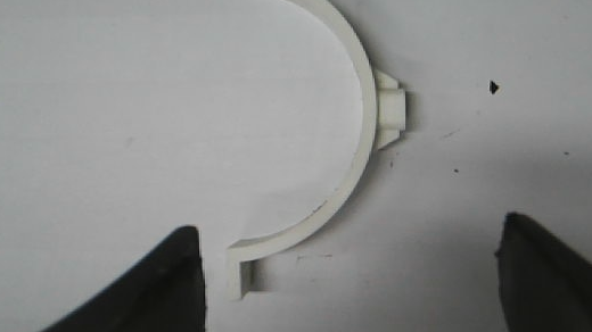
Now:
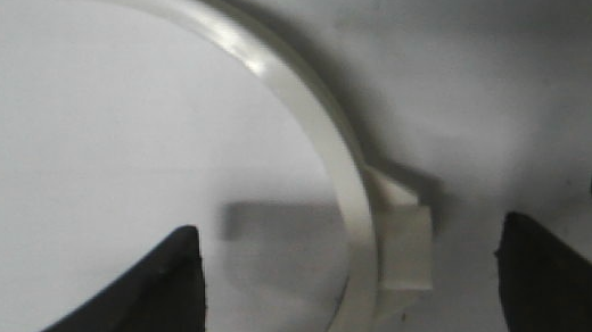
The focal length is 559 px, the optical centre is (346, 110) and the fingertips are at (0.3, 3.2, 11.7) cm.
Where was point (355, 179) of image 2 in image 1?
[367, 64]
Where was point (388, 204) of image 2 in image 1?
[382, 86]
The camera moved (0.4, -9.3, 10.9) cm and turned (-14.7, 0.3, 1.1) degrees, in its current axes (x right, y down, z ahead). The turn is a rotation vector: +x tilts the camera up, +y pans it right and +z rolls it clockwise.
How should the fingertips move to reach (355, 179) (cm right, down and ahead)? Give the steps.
Same point in image 1: (367, 64)
Lens distortion: small
With the camera's turn undone = (367, 64) rotated by (14.7, -0.3, -1.1) degrees = (363, -87)
Shift in y = -87 - 179 = -266 px
Pixels from centre = -87 - 110 = -197 px
Depth = (focal length · move down - pixels from centre · move ahead) / shift = (559 · (-9.3) - (-197) · 10.9) / (-266) = (-5198.7 - (-2147.3)) / (-266) = -3051.4 / (-266) = 11.5 cm
Right of the camera = (x - centre x) · depth / focal length = (355 - 346) · 11.5 / 559 = 0.2 cm
Down from the camera = (y - centre y) · depth / focal length = (179 - 110) · 11.5 / 559 = 1.4 cm
From the fingertips = (right, down, depth) - fingertips = (0.2, 1.4, 11.5) - (0.3, 3.2, 11.7) = (-0.1, -1.8, -0.2) cm
Between the fingers? maybe
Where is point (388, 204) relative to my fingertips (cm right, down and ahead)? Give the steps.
Same point in image 1: (382, 86)
Lens distortion: small
With the camera's turn undone = (382, 86) rotated by (14.7, -0.3, -1.1) degrees = (379, -63)
Shift in y = -63 - 204 = -267 px
Pixels from centre = -63 - 110 = -173 px
Depth = (focal length · move down - pixels from centre · move ahead) / shift = (559 · (-9.3) - (-173) · 10.9) / (-267) = (-5198.7 - (-1885.7)) / (-267) = -3313 / (-267) = 12.4 cm
Right of the camera = (x - centre x) · depth / focal length = (388 - 346) · 12.4 / 559 = 0.9 cm
Down from the camera = (y - centre y) · depth / focal length = (204 - 110) · 12.4 / 559 = 2.1 cm
From the fingertips = (right, down, depth) - fingertips = (0.9, 2.1, 12.4) - (0.3, 3.2, 11.7) = (0.6, -1.1, 0.7) cm
Between the fingers? maybe
